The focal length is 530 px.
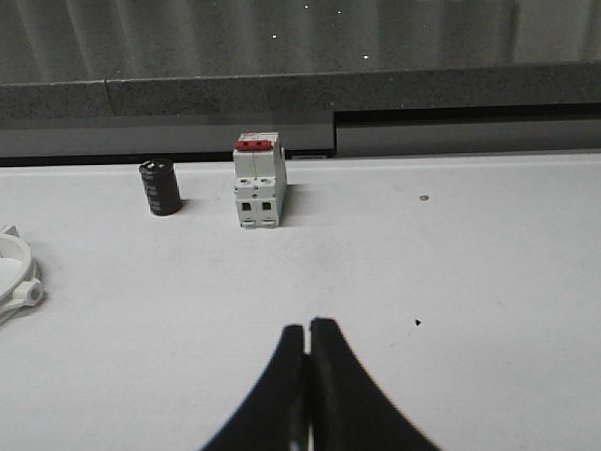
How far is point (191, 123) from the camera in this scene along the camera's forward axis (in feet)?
1.862

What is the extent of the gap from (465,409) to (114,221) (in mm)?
346

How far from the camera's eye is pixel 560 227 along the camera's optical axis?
436 mm

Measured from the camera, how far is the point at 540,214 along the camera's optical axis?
45.4cm

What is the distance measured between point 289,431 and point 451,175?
1.570 feet

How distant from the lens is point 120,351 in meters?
0.353

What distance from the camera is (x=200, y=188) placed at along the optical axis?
0.538 m

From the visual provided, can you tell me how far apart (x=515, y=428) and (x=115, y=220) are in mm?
372

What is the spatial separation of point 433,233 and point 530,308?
10.5cm

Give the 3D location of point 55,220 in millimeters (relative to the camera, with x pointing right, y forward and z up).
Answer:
(-230, 504, 5)

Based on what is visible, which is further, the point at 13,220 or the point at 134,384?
the point at 13,220

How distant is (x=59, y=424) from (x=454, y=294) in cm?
26.3

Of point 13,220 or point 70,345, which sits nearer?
point 70,345

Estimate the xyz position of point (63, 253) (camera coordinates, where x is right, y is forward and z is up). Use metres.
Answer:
(-0.202, 0.458, -0.023)

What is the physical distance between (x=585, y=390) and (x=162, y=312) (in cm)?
27.3

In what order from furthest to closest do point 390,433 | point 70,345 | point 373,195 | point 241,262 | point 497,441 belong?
1. point 373,195
2. point 241,262
3. point 70,345
4. point 497,441
5. point 390,433

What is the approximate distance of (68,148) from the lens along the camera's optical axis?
1.982ft

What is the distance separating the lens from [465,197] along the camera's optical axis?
485 mm

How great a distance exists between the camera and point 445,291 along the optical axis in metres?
0.378

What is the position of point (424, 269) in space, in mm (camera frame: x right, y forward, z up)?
(94, 401, -33)

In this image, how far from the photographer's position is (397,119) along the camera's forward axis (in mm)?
572

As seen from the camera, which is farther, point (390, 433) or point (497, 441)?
point (497, 441)

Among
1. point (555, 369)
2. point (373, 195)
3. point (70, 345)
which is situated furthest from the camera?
point (373, 195)
